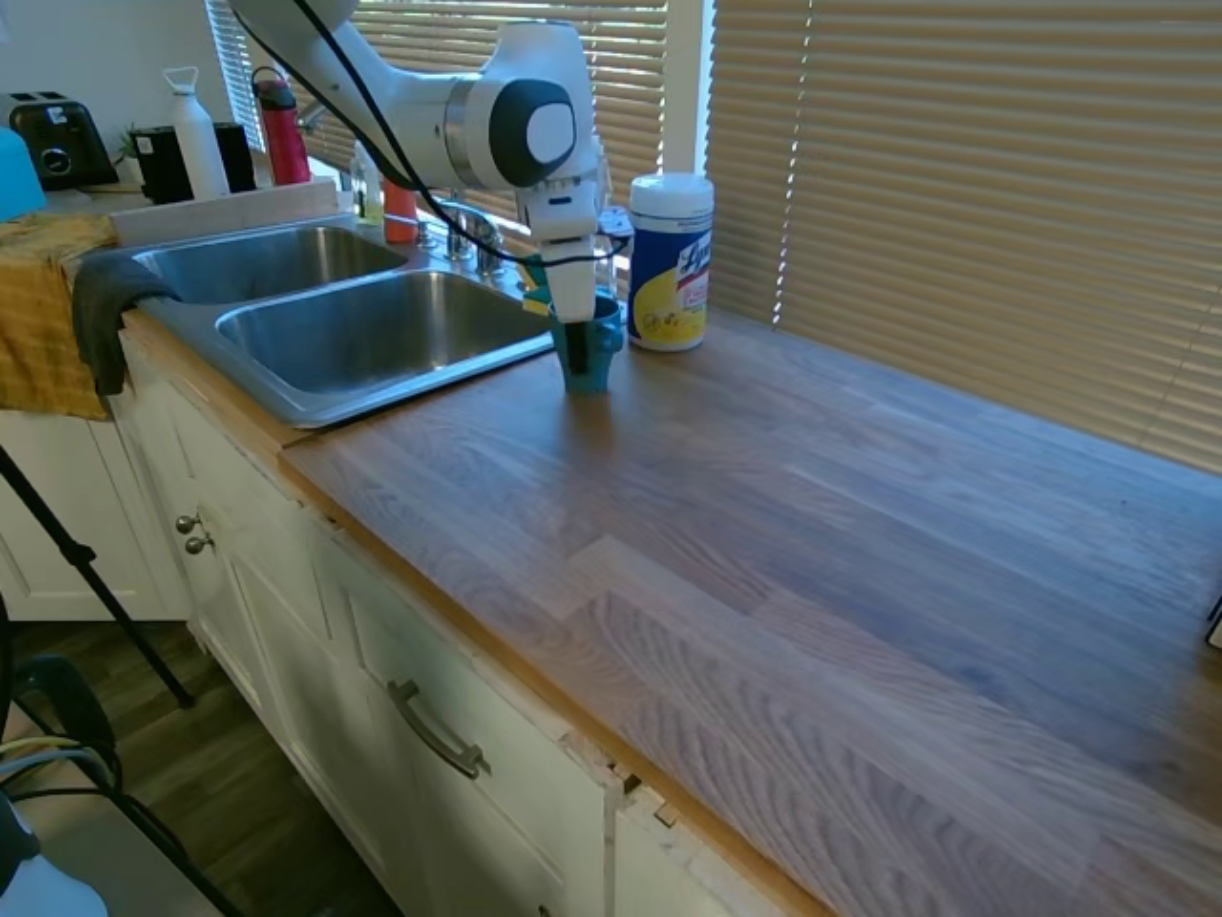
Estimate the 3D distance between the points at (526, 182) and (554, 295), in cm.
10.9
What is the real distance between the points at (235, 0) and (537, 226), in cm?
29.1
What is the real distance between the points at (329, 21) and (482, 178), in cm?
18.5
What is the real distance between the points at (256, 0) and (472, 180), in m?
0.22
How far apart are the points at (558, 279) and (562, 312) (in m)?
0.03
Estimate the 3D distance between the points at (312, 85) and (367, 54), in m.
0.06
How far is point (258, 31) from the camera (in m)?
0.50
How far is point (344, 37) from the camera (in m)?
0.57
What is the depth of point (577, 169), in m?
0.71
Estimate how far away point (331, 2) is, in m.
0.45
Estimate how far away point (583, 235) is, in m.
0.69
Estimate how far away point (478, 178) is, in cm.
63.6
